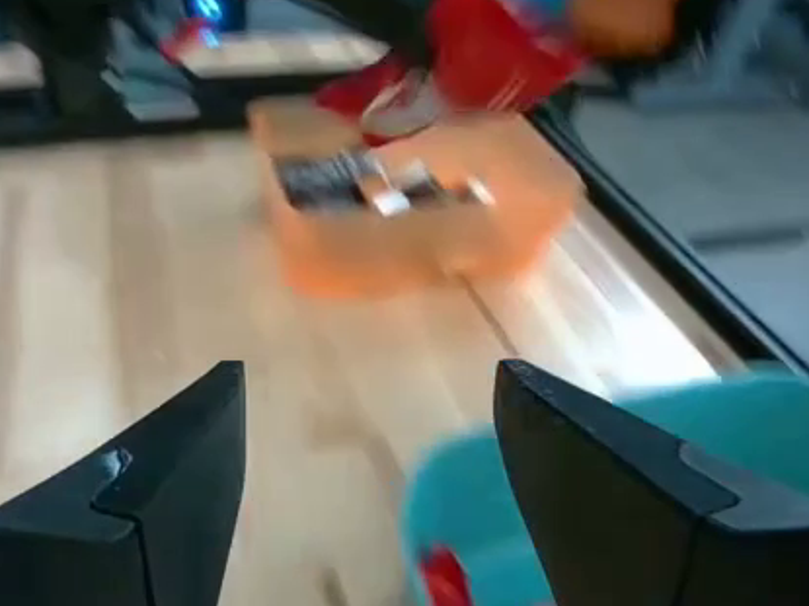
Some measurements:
[request] Which way — left or right — should the gripper slide to avoid the teal basket at (774, 423)?
[reply] left
[request] Measured directly from the gripper's fingertips, is the orange basket at (355, 252) more than 10 cm away? Yes or no?
[reply] Yes.
[request] On screen, is the orange basket at (355, 252) positioned down or up compared with the teal basket at (774, 423)?
[reply] up
